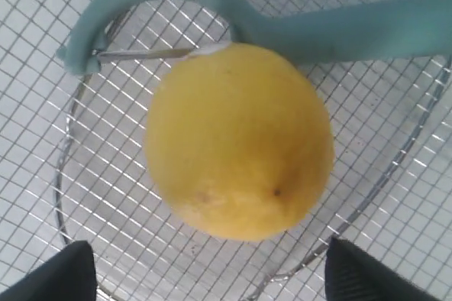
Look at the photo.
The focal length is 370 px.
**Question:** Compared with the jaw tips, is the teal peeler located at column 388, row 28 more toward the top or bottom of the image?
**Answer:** The teal peeler located at column 388, row 28 is nearer the top of the image than the jaw tips.

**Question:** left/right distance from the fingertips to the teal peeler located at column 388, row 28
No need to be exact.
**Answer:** 6 cm right to line up with the teal peeler located at column 388, row 28.

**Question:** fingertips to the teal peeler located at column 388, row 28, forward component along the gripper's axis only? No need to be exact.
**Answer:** Looks like 4 cm.

